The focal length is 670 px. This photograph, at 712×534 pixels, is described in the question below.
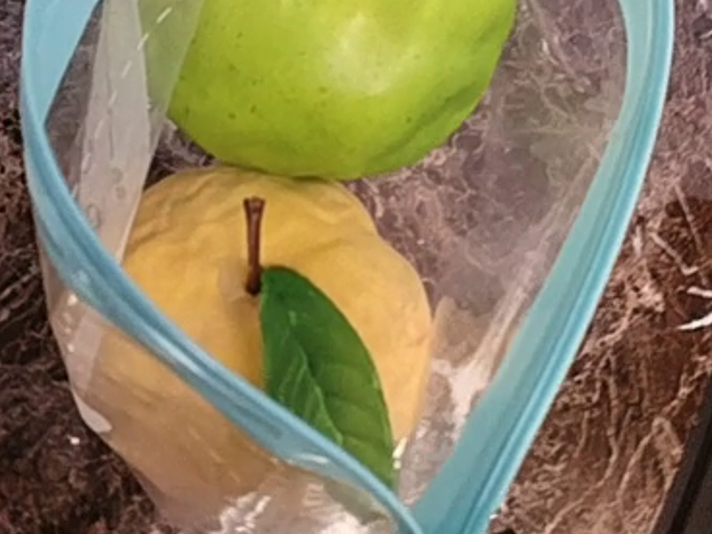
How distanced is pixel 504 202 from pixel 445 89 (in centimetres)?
15.6

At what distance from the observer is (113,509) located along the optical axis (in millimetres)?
162

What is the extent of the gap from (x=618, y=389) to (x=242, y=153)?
206 mm

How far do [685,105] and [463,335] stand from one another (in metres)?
0.230

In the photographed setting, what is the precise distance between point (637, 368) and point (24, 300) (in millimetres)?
235

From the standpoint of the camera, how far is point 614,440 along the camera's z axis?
0.247 meters

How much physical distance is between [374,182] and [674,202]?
6.95 inches

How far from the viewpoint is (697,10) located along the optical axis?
405 mm

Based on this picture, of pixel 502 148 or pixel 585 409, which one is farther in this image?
pixel 502 148

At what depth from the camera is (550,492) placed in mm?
226

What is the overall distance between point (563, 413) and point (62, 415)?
0.572ft

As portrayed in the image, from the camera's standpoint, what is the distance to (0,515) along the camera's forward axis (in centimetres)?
14.8

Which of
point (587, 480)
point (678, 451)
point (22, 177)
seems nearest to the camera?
point (22, 177)

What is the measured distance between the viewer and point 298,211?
136mm

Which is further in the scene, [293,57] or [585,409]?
[585,409]

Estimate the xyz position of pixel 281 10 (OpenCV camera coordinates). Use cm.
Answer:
(-1.1, -3.8, 9.3)

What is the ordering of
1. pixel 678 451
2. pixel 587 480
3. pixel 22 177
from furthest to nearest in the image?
pixel 678 451 → pixel 587 480 → pixel 22 177

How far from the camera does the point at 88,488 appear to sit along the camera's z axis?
0.161m

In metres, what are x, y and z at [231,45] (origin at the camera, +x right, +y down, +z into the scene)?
(-0.019, -0.034, 0.096)

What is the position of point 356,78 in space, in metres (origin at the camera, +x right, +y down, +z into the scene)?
(0.000, -0.029, 0.098)

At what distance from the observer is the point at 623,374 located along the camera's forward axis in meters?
0.260

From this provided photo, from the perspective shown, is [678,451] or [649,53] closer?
[649,53]

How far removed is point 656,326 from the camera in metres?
0.278
